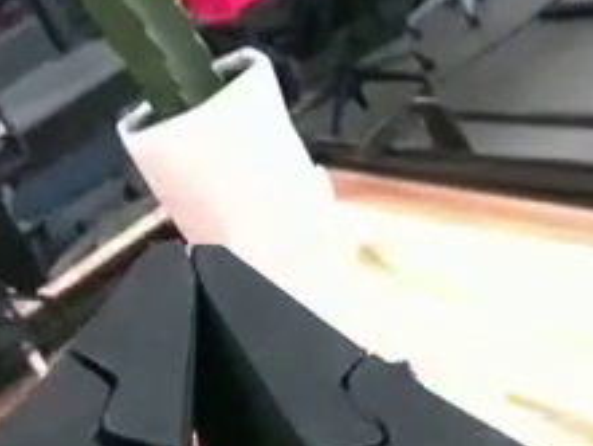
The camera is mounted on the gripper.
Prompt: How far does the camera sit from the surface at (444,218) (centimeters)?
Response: 61.1 cm.

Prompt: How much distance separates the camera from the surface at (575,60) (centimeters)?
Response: 311.4 cm.

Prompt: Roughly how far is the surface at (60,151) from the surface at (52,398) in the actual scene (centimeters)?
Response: 116.7 cm.

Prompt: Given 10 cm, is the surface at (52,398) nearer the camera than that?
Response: Yes.

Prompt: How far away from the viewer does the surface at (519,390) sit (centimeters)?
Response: 43.2 cm.

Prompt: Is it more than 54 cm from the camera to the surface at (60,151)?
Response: Yes.

